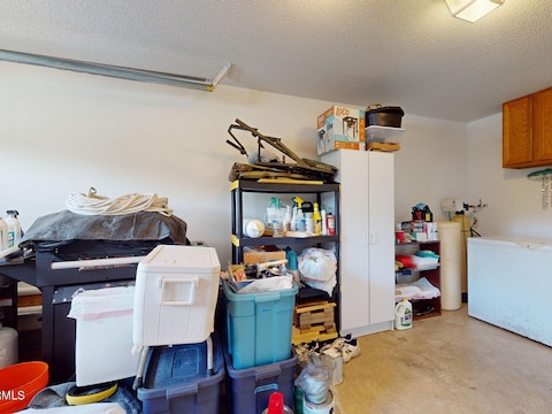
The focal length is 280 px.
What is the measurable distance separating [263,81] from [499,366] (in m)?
3.08

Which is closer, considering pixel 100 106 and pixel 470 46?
pixel 470 46

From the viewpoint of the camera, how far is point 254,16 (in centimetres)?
177

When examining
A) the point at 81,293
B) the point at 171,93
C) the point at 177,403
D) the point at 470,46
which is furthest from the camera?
the point at 171,93

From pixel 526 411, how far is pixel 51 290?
277cm

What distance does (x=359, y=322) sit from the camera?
2518 millimetres

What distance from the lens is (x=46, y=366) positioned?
1.56 meters

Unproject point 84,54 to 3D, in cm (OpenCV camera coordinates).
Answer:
(-146, -118, 234)

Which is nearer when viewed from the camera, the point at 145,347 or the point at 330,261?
the point at 145,347

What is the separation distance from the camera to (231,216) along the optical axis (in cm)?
276

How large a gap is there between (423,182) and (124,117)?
3396mm

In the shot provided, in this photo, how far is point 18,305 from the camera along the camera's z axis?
2170 millimetres

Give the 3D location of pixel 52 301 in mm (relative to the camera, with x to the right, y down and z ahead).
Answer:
(-1149, 495, 1594)

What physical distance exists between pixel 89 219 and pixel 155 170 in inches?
39.6

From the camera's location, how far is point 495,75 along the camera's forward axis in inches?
91.7

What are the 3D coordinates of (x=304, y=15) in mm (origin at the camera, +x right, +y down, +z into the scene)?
(187, -1185, 1719)

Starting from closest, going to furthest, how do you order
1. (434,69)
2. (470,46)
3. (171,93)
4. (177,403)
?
(177,403) < (470,46) < (434,69) < (171,93)

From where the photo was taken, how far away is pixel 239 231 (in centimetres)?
225

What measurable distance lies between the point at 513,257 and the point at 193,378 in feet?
9.50

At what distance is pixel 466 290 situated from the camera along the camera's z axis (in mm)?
3342

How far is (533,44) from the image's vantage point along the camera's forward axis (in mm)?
1842

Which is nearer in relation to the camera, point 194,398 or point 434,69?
point 194,398

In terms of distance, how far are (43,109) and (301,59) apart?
210 cm
